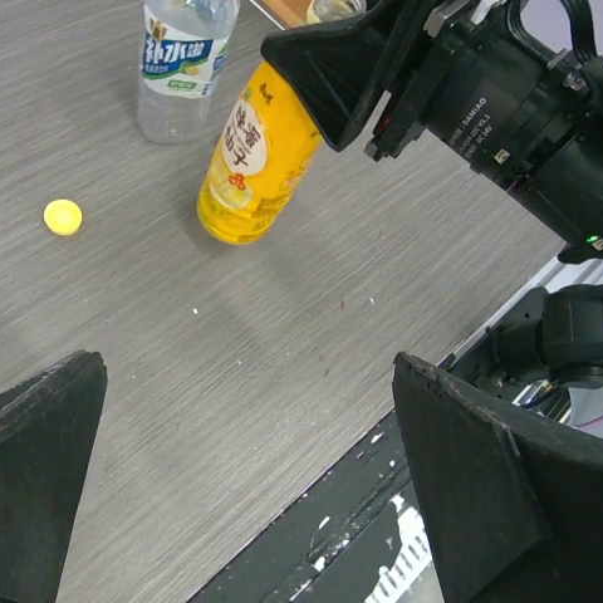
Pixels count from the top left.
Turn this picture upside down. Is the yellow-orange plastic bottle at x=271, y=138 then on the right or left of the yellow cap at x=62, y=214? left
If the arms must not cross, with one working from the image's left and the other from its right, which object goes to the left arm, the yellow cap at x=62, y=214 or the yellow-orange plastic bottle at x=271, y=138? the yellow cap
